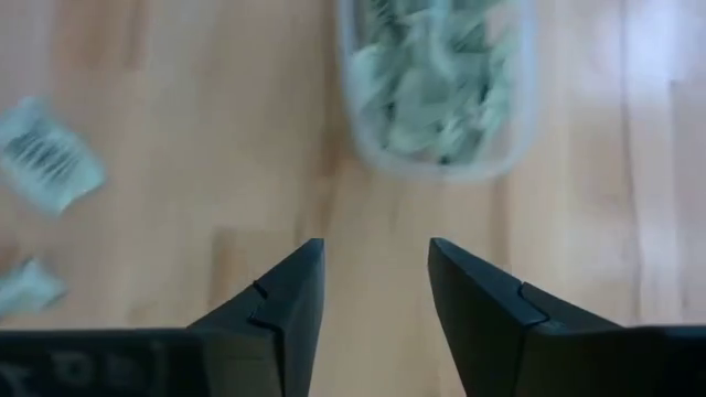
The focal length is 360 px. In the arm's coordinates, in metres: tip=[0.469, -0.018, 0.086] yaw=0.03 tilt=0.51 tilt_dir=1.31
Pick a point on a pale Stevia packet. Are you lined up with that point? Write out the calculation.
Pale Stevia packet: pixel (50, 164)
Where the gripper would land: (342, 252)
Gap right in the picture ~ -0.145 m
Gap up in the picture ~ 0.041 m
Picture right, in the arm's axes = (cos(yaw), sin(yaw)) = (cos(0.03), sin(0.03)) = (1.000, 0.030)
Picture up, in the arm's axes = (-sin(yaw), cos(yaw)) = (-0.030, 1.000)
Move = gap right * picture right + gap up * picture up = -0.145 * (1.000, 0.030) + 0.041 * (-0.030, 1.000) = (-0.146, 0.037) m
New position = tip + move = (0.469, -0.018) + (-0.146, 0.037) = (0.323, 0.019) m
Length of the move = sqrt((-0.146)**2 + 0.037**2) = 0.151 m
Lined up (within 0.02 m)? 0.151 >= 0.02, so no
